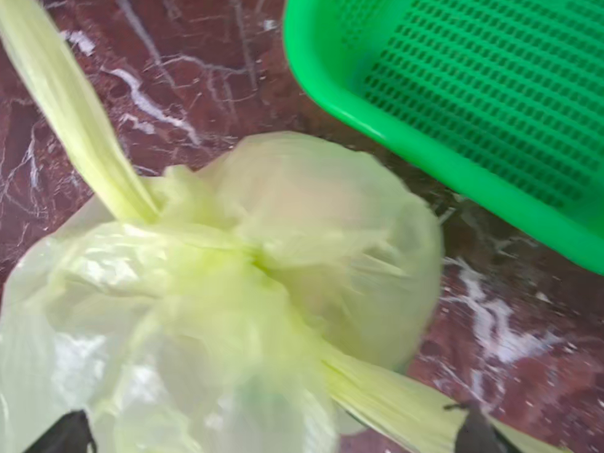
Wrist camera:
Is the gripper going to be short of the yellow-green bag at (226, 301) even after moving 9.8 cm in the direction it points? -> no
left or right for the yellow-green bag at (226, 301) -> left
